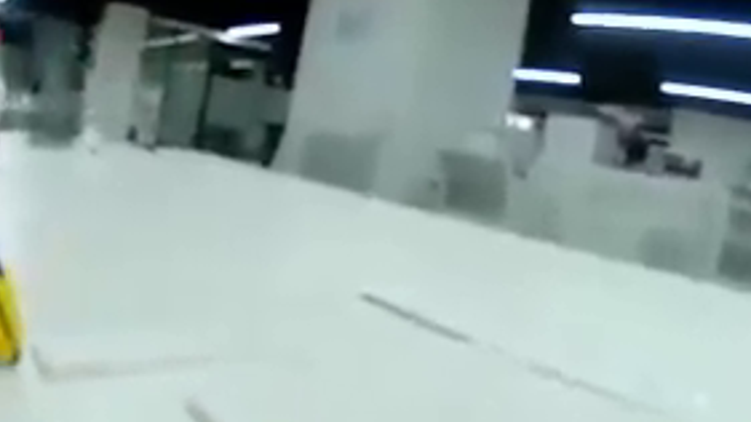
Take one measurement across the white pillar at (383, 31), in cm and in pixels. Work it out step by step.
Physical size ≈ 139.9 cm
Endpoints: (309, 15), (518, 61)
Size in pixels = √((518 - 309)² + (61 - 15)²) = 214 px
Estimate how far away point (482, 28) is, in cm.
339.6
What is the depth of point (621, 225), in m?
1.141
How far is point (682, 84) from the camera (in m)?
4.498
